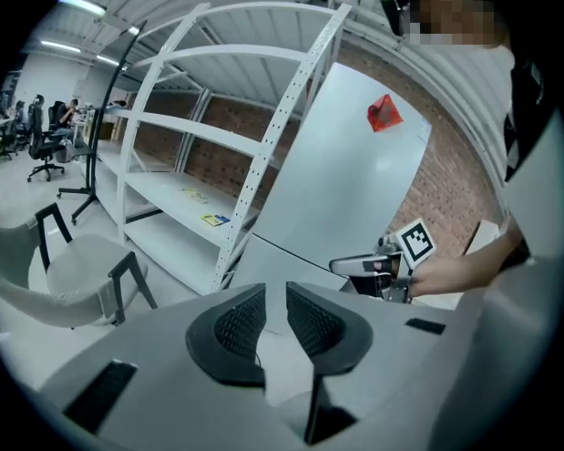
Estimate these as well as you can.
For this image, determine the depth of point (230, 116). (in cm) The depth is 98.8 cm.
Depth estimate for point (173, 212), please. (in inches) The depth is 22.6 in.
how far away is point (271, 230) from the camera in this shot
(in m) It's roughly 0.578 m from the lens.
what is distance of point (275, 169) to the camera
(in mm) About 1073 mm from the camera.
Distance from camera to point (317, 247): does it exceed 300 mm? Yes
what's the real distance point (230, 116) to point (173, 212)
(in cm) It comes to 101.9 cm.
